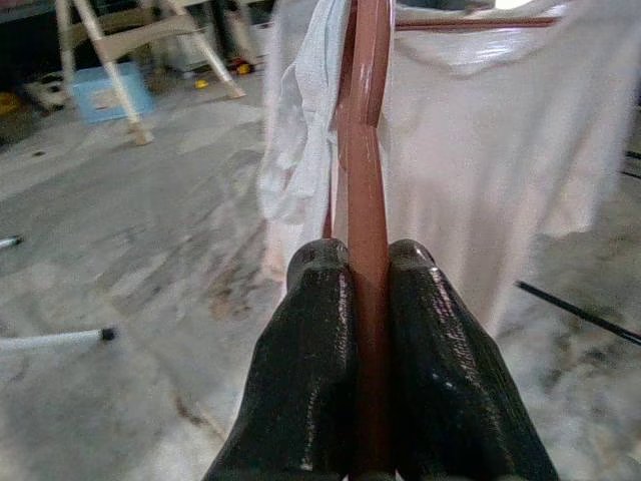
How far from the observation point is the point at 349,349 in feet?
0.20

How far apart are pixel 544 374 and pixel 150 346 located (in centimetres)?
85.9

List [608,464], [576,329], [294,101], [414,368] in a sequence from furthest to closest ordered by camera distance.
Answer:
[576,329]
[608,464]
[294,101]
[414,368]

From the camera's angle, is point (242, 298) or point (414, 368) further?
point (242, 298)

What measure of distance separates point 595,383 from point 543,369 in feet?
0.33

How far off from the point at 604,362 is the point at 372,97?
1.00 metres

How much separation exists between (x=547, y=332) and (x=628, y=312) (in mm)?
201

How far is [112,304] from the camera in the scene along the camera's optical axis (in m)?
1.01

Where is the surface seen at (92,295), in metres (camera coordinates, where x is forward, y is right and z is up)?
(1.030, -0.580, -0.144)

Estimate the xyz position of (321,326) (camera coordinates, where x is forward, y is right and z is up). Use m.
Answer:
(0.062, 0.000, -0.013)

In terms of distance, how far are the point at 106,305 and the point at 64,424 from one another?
11.04 inches

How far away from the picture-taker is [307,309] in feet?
0.21

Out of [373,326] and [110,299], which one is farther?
[110,299]

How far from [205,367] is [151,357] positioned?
13.1 cm

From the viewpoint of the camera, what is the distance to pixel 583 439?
75.8 centimetres

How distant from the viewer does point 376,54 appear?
0.364ft

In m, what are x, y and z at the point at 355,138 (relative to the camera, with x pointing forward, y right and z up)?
(0.105, 0.009, 0.026)

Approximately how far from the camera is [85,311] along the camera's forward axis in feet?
3.27

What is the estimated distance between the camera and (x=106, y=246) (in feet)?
3.80

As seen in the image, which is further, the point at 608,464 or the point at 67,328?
the point at 67,328

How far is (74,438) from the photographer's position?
80.0cm

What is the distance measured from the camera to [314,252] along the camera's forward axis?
84 millimetres

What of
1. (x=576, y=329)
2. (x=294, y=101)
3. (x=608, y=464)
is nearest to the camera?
(x=294, y=101)
